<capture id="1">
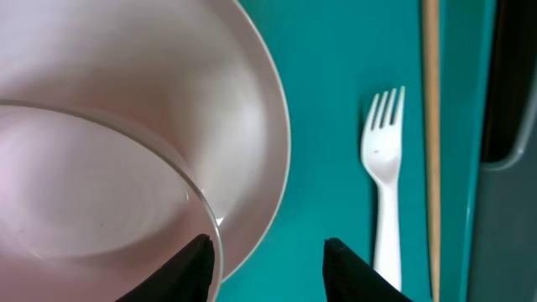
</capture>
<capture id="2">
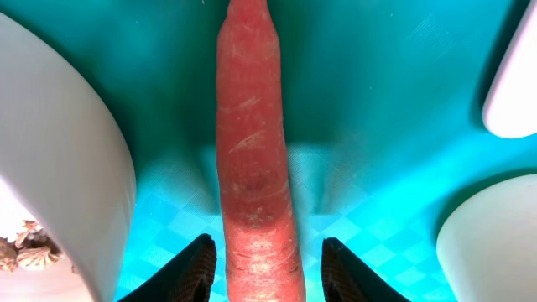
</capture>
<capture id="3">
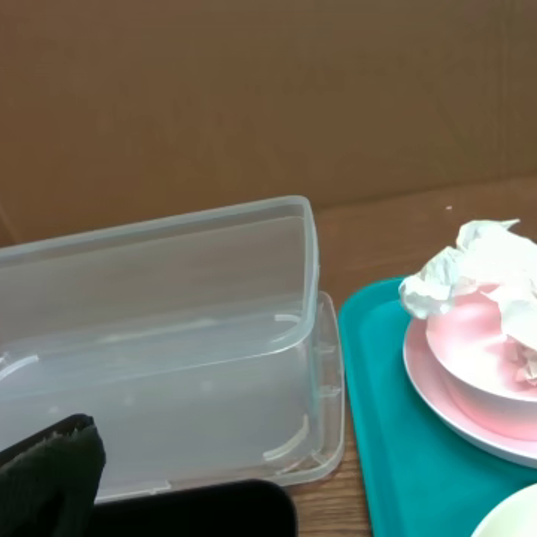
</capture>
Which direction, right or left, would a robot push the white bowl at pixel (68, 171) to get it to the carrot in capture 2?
right
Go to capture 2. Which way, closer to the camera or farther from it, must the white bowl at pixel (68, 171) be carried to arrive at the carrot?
farther
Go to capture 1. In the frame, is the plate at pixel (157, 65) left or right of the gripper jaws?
left
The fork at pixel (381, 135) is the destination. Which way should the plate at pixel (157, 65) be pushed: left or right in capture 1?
right
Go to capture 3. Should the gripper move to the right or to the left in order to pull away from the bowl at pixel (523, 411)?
left
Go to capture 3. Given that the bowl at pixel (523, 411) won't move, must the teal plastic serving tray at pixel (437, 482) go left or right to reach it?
right
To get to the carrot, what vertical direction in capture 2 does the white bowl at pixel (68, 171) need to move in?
down
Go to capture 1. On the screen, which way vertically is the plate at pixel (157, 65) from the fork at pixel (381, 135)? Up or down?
up
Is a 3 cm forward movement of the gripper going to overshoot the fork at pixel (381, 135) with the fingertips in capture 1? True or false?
False
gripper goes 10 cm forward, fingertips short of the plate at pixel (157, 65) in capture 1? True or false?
False
